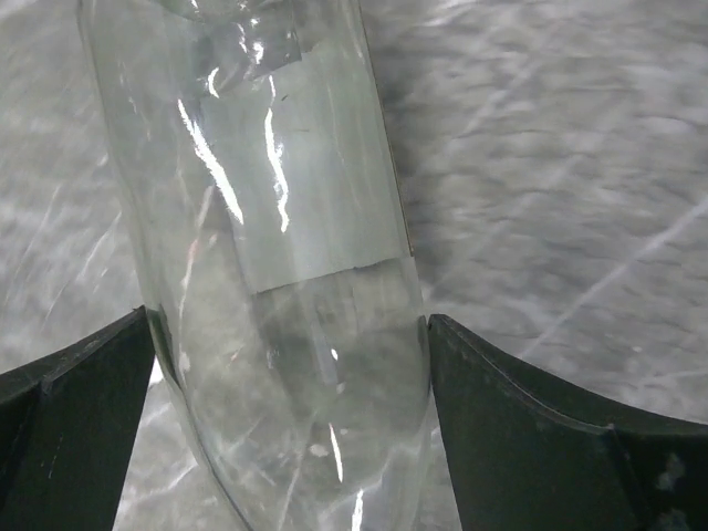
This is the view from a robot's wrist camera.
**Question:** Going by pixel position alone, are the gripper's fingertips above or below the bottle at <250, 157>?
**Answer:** below

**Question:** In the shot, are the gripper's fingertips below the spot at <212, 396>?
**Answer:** no

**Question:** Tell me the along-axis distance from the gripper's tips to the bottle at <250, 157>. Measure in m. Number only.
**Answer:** 0.069

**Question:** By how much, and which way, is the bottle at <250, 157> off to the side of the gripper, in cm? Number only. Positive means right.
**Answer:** -1.7

